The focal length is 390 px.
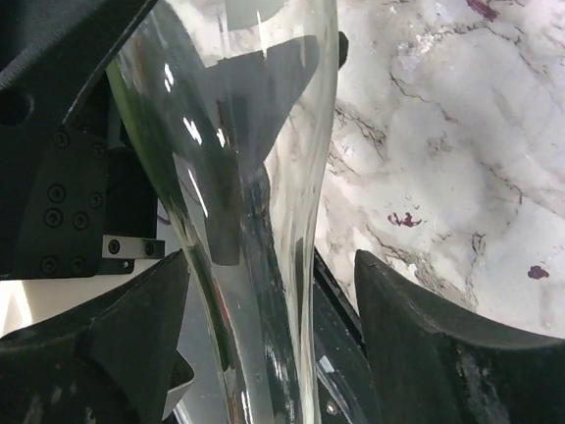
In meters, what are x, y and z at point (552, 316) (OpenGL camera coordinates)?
(0.144, -0.056, -0.202)

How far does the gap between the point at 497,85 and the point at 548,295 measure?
0.114 meters

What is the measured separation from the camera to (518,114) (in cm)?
19.2

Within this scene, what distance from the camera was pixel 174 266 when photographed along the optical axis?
0.128 m

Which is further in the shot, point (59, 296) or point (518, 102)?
point (518, 102)

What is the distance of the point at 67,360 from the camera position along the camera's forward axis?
0.067 meters

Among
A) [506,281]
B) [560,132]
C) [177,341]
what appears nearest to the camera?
[177,341]

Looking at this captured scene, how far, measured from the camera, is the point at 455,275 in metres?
0.240

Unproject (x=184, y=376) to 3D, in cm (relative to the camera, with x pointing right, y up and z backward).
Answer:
(-4.1, -6.8, -16.0)

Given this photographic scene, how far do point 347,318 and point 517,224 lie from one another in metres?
0.163

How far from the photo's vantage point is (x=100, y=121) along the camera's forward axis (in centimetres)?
15.5

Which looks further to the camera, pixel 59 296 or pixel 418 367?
pixel 59 296

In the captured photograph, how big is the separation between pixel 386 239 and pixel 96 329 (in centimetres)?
22.6

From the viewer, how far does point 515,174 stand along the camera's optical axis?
0.656ft

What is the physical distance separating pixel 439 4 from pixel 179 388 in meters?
0.232

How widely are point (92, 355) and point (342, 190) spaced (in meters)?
0.239

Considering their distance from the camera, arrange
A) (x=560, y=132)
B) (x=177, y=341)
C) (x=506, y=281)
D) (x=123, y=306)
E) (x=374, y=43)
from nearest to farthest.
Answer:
(x=123, y=306), (x=177, y=341), (x=560, y=132), (x=506, y=281), (x=374, y=43)

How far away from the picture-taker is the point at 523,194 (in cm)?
19.9

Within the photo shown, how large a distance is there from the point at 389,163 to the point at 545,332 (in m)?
0.131

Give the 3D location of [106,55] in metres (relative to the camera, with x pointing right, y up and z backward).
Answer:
(-0.042, 0.037, -0.091)

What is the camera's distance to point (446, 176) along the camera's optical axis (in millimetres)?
229

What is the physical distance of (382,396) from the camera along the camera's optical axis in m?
0.105

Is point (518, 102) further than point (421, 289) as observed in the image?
Yes
